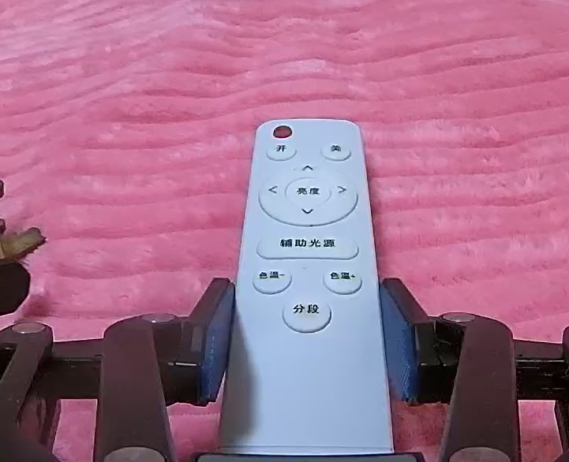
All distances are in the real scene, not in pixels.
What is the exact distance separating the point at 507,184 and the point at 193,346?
0.512 feet

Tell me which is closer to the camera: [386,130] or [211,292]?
[211,292]

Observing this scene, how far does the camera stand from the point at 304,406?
0.116 meters

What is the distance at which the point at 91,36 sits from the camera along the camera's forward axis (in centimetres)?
33.1

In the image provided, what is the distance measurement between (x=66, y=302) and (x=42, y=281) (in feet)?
0.051

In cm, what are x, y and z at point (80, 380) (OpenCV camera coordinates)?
(-3.2, 2.4, 8.8)

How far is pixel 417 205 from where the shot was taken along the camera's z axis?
0.694 feet

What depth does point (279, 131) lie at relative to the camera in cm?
21.0

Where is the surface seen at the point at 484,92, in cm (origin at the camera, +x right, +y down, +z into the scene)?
(9.1, -6.1, 25.3)

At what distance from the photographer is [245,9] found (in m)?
0.324

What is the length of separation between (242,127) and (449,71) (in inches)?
4.04

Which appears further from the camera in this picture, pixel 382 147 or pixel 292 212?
pixel 382 147

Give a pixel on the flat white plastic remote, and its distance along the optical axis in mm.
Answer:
[308, 277], 141 mm

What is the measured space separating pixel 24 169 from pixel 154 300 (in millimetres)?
108

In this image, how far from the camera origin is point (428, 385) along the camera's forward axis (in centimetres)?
9.5

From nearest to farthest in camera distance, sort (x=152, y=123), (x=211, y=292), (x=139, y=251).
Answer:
(x=211, y=292) < (x=139, y=251) < (x=152, y=123)

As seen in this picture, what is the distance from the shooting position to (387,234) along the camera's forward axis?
8.00 inches

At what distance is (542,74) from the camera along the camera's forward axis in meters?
0.260
